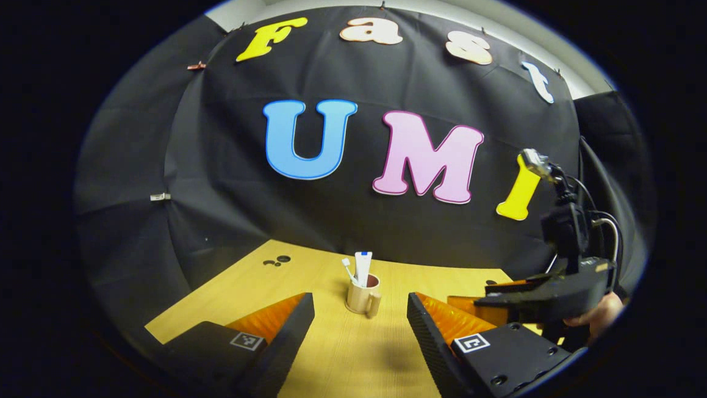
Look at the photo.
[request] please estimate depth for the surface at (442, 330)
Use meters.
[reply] about 0.081 metres
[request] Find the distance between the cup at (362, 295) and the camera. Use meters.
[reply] about 0.443 metres
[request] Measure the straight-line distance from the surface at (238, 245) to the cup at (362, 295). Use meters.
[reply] about 0.591 metres
